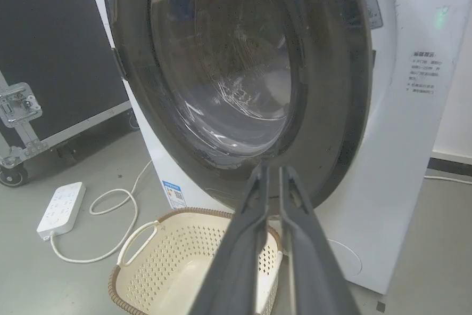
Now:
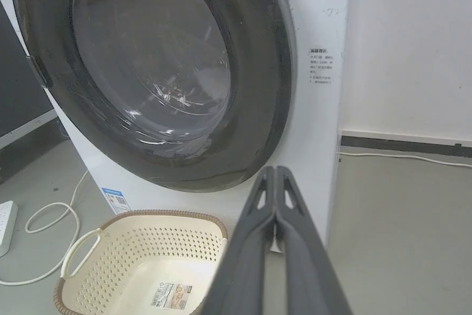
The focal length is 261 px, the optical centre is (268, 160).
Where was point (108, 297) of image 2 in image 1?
[157, 290]
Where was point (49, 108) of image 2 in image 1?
[124, 100]
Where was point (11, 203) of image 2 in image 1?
[80, 184]
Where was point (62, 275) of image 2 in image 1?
[118, 263]
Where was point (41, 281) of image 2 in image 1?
[97, 262]
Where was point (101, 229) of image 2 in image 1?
[159, 222]
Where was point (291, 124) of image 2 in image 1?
[375, 137]
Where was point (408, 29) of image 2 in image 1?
out of view
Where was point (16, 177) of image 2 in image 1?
[88, 160]
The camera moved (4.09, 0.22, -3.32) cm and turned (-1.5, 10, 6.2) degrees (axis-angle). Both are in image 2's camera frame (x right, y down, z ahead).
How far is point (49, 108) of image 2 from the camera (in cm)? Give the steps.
Same point in image 1: (124, 100)
Lens distortion: too large to triangulate
Estimated depth ≈ 112.1 cm
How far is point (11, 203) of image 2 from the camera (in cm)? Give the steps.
Same point in image 1: (80, 184)
Lens distortion: too large to triangulate
Estimated depth ≈ 86.3 cm
